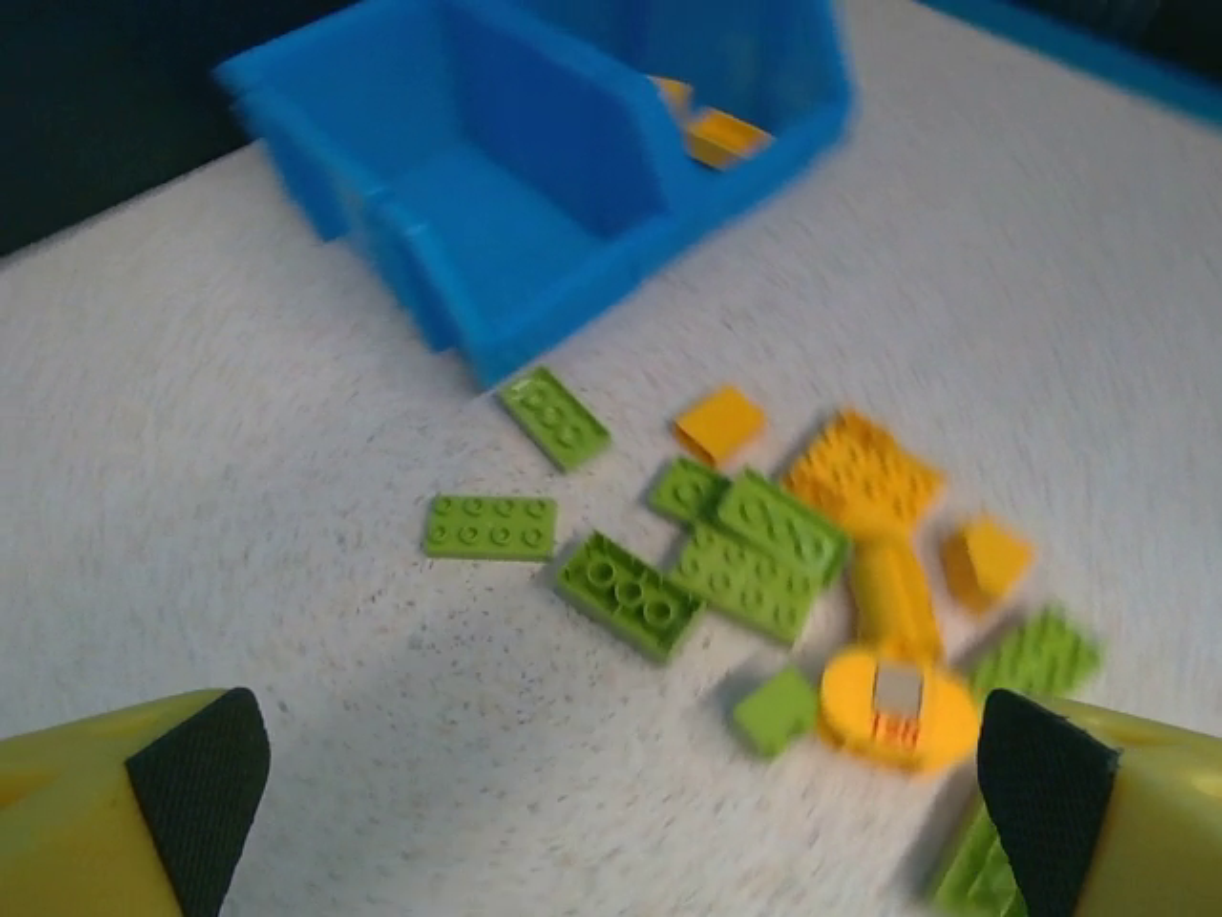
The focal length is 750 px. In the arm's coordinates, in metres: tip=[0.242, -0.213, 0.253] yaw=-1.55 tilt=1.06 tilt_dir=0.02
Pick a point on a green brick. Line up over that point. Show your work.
Green brick: pixel (608, 581)
Going straight down, the gripper lands at: (629, 881)
Error right in the picture: about -0.009 m
Error up in the picture: about 0.120 m
Picture right, in the arm's axes = (cos(yaw), sin(yaw)) = (cos(-1.55), sin(-1.55)) = (0.021, -1.000)
Picture up, in the arm's axes = (-sin(yaw), cos(yaw)) = (1.000, 0.021)
Move = error right * picture right + error up * picture up = -0.009 * (0.021, -1.000) + 0.120 * (1.000, 0.021) = (0.120, 0.012) m
New position = tip + move = (0.242, -0.213) + (0.120, 0.012) = (0.362, -0.201) m
Distance to move = sqrt(0.120^2 + 0.012^2) = 0.121 m
Lined up before the move (within 0.02 m)? 0.121 >= 0.02, so no
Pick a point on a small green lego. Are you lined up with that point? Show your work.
Small green lego: pixel (545, 409)
Going straight down, the gripper lands at: (629, 881)
Error right in the picture: about -0.045 m
Error up in the picture: about 0.225 m
Picture right, in the arm's axes = (cos(yaw), sin(yaw)) = (cos(-1.55), sin(-1.55)) = (0.021, -1.000)
Picture up, in the arm's axes = (-sin(yaw), cos(yaw)) = (1.000, 0.021)
Move = error right * picture right + error up * picture up = -0.045 * (0.021, -1.000) + 0.225 * (1.000, 0.021) = (0.224, 0.050) m
New position = tip + move = (0.242, -0.213) + (0.224, 0.050) = (0.466, -0.163) m
Distance to move = sqrt(0.224^2 + 0.050^2) = 0.230 m
Lined up (within 0.02 m)? 0.230 >= 0.02, so no
